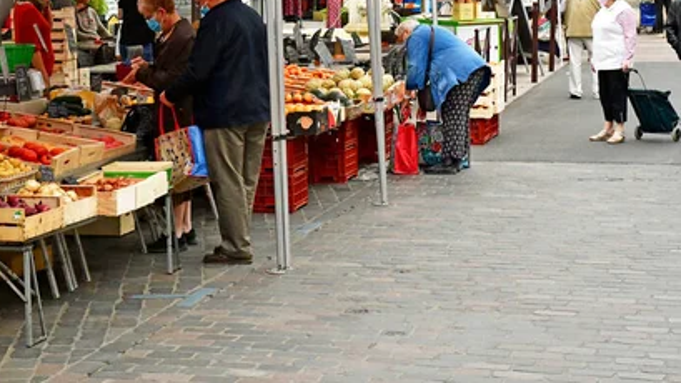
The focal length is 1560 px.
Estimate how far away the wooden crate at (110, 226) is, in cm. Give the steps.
Edge pixels: (78, 229), (135, 224)
Real span ≈ 36.3 cm
Span in pixels = √((135 − 78)² + (229 − 224)²) = 57 px
Depth = focal length × real span / span in pixels = 1560 × 36.3 / 57 = 993.5 cm
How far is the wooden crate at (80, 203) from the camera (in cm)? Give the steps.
Edge pixels: (78, 185), (78, 223)
Real span ≈ 21.8 cm
Span in pixels = 223 − 185 = 38 px
Depth = focal length × real span / span in pixels = 1560 × 21.8 / 38 = 894.9 cm
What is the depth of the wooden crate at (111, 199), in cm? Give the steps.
Edge pixels: (84, 183), (137, 183)
Real span ≈ 30.5 cm
Span in pixels = 137 − 84 = 53 px
Depth = focal length × real span / span in pixels = 1560 × 30.5 / 53 = 897.7 cm
